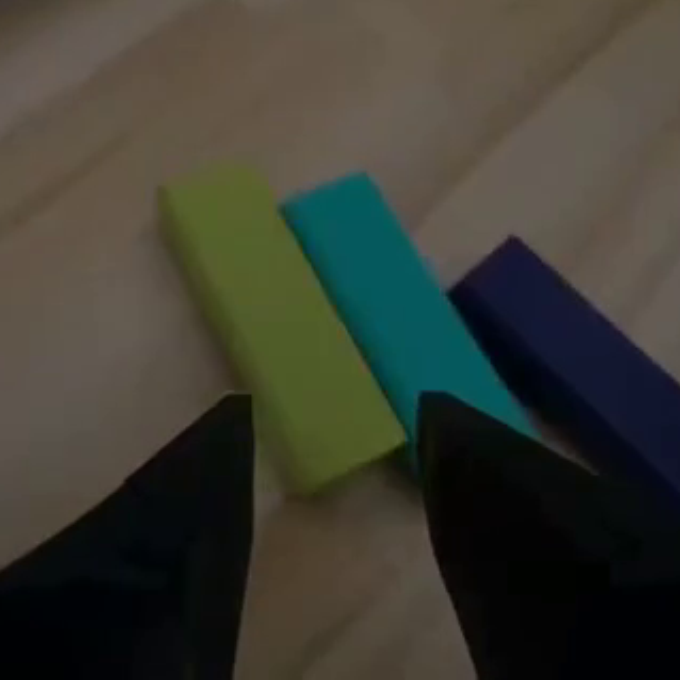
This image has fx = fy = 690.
Operator: length the lime green block at 327,425 please
Measure in inches. Answer in a sentence.
Robot: The estimate for the length of the lime green block at 327,425 is 3.0 inches.
Operator: Width across the lime green block at 327,425, please. Measure in inches. Answer in a sentence.
Robot: The lime green block at 327,425 is roughly 0.9 inches across.
Operator: Checking: how far is the purple block at 574,367 from my camera right now in inches? Answer in a sentence.
Robot: The range from the camera to the purple block at 574,367 is 6.0 inches.
